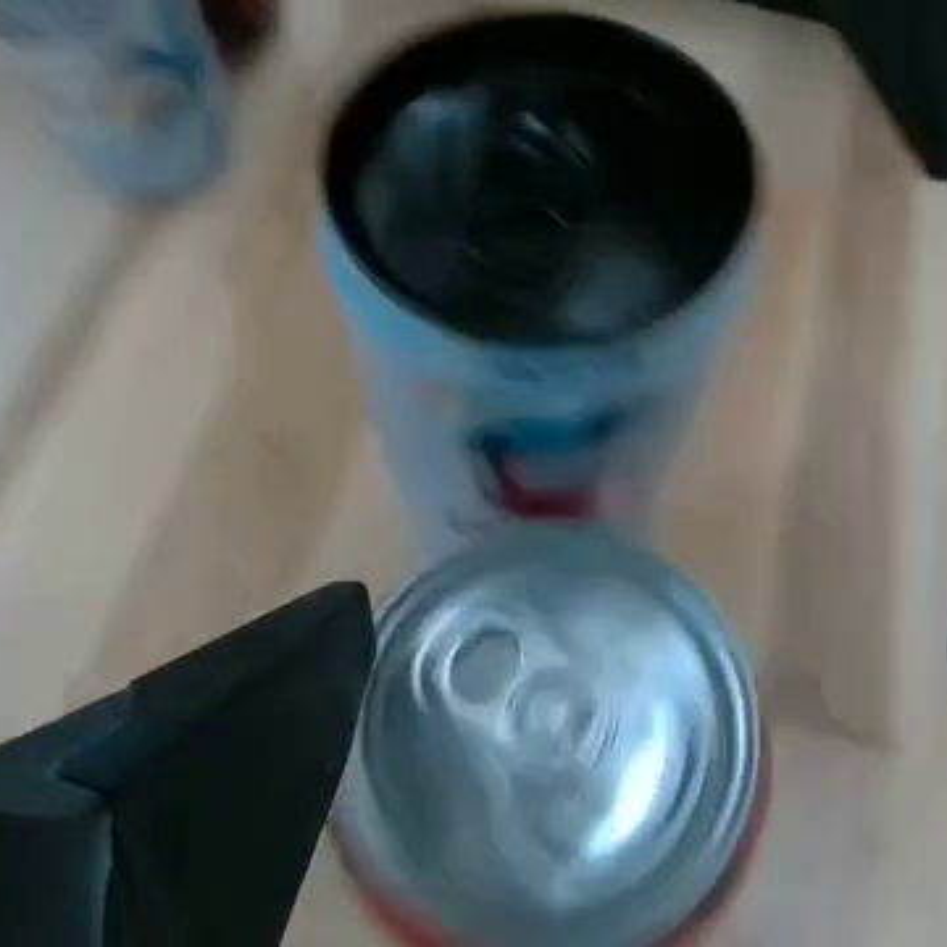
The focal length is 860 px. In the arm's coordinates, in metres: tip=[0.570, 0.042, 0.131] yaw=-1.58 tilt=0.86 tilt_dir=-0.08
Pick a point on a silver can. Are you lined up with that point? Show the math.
Silver can: at (527, 264)
Going straight down, the gripper lands at: (662, 634)
Error right in the picture ≈ -0.019 m
Error up in the picture ≈ 0.037 m
Picture right, in the arm's axes = (cos(yaw), sin(yaw)) = (cos(-1.58), sin(-1.58)) = (-0.009, -1.000)
Picture up, in the arm's axes = (-sin(yaw), cos(yaw)) = (1.000, -0.009)
Move = error right × picture right + error up × picture up = -0.019 × (-0.009, -1.000) + 0.037 × (1.000, -0.009) = (0.037, 0.019) m
New position = tip + move = (0.570, 0.042) + (0.037, 0.019) = (0.607, 0.061) m
Length of the move = √(0.037² + 0.019²) = 0.042 m
Lined up (within 0.02 m)? 0.042 ≥ 0.02, so no
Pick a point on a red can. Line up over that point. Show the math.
Red can: at (556, 724)
Going straight down, the gripper lands at: (662, 634)
Error right in the picture ≈ -0.014 m
Error up in the picture ≈ -0.011 m
Picture right, in the arm's axes = (cos(yaw), sin(yaw)) = (cos(-1.58), sin(-1.58)) = (-0.009, -1.000)
Picture up, in the arm's axes = (-sin(yaw), cos(yaw)) = (1.000, -0.009)
Move = error right × picture right + error up × picture up = -0.014 × (-0.009, -1.000) + (-0.011) × (1.000, -0.009) = (-0.011, 0.014) m
New position = tip + move = (0.570, 0.042) + (-0.011, 0.014) = (0.559, 0.056) m
Length of the move = √((-0.011)² + 0.014²) = 0.018 m
Already lined up (within 0.02 m)? 0.018 < 0.02, so yes
